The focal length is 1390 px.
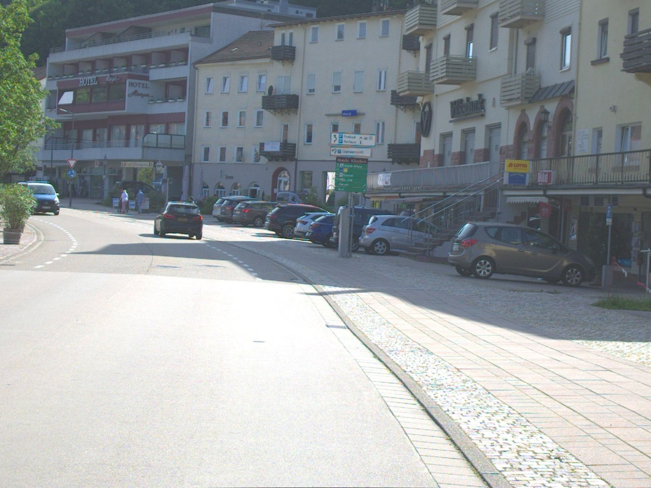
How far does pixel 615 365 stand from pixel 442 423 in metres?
5.54

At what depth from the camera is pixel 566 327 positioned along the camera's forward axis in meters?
21.5

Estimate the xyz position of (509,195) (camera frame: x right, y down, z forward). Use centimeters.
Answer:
(678, -178, 5149)

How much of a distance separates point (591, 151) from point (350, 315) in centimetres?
2727

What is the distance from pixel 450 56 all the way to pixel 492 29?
23.9 feet

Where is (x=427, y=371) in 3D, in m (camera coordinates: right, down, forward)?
(1.09, 1.34, 14.83)

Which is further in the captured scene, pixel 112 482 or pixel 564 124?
pixel 564 124

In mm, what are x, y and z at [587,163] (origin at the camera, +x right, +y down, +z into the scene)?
(7928, -2419, 42295)

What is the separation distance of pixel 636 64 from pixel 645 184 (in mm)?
8981

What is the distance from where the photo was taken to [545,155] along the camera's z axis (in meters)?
54.2

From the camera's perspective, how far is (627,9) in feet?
151

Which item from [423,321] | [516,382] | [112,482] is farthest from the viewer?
[423,321]

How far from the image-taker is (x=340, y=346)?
57.8 feet

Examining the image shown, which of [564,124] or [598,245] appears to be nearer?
[598,245]

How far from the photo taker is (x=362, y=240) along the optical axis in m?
48.7

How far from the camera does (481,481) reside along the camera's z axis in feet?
28.0

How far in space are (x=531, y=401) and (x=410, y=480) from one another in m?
4.16

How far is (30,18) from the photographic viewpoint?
4024cm

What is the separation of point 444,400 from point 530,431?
188cm

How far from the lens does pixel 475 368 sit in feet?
49.9

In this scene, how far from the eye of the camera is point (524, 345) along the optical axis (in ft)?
60.4

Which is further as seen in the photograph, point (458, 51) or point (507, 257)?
point (458, 51)

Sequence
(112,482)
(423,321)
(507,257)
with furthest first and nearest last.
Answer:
(507,257), (423,321), (112,482)
